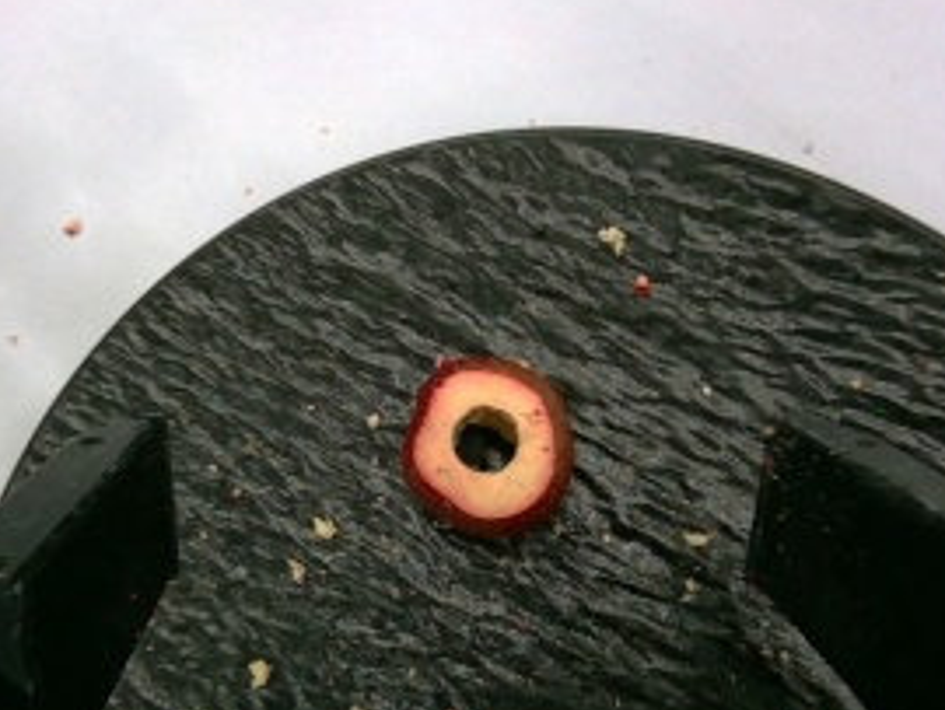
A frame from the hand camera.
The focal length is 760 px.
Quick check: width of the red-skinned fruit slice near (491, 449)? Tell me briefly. 27 millimetres wide.
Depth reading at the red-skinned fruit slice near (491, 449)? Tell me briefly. Depth: 127 millimetres.
